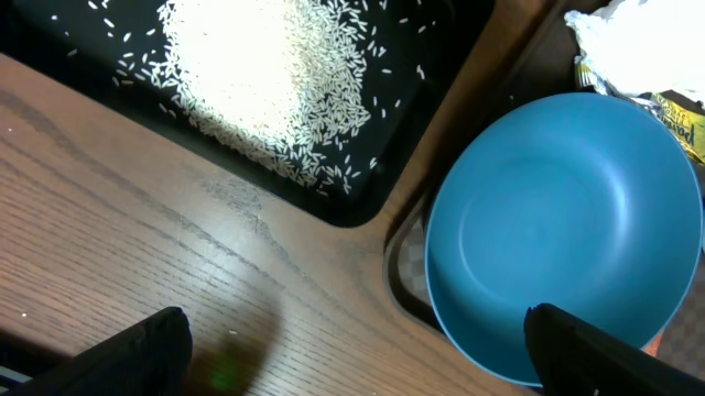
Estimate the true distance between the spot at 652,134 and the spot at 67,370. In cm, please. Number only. 31.5
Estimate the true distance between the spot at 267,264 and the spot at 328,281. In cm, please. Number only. 4.8
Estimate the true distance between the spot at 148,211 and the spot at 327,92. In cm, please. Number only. 15.0
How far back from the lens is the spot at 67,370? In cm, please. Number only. 6.1
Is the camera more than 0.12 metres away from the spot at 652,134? yes
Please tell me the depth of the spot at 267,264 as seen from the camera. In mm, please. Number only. 264
